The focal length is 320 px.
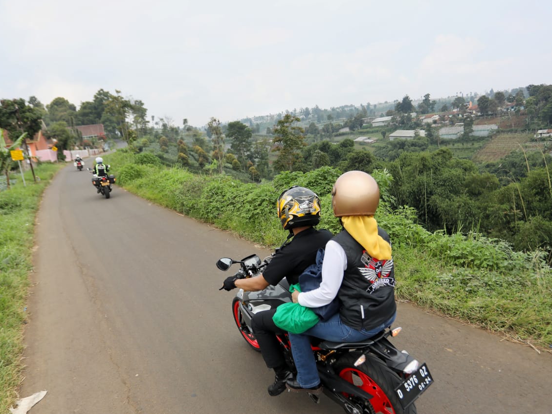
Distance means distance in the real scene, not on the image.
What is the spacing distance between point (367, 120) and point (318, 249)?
40.9m

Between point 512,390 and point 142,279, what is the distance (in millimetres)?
4985

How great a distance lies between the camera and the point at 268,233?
6.19 metres

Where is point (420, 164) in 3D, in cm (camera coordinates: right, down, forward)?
(1030, -300, 2322)

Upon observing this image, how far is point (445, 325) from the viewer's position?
127 inches

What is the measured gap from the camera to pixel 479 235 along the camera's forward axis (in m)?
4.68

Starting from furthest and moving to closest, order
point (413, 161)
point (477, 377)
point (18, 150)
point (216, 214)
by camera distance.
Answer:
point (413, 161)
point (18, 150)
point (216, 214)
point (477, 377)

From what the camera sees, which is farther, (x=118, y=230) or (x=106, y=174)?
(x=106, y=174)

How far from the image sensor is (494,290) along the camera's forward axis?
3471mm

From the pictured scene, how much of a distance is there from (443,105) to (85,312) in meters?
45.2

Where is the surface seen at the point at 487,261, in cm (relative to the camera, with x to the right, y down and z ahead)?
(260, 68, 397)

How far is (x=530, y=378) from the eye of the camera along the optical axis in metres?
2.46

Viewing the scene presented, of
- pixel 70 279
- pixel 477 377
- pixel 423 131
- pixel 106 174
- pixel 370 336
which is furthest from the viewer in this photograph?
pixel 423 131

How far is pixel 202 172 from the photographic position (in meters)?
12.7

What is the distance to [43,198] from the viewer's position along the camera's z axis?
15.9m

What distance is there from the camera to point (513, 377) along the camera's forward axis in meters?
2.49

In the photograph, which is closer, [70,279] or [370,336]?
[370,336]

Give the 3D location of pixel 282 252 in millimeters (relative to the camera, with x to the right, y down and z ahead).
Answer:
(48, 327, 2294)

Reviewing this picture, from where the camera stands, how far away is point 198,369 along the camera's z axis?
312 cm

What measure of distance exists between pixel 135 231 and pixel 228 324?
17.6 ft

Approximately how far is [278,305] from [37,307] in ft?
13.8

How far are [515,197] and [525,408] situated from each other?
1693cm

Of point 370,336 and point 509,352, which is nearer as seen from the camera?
point 370,336
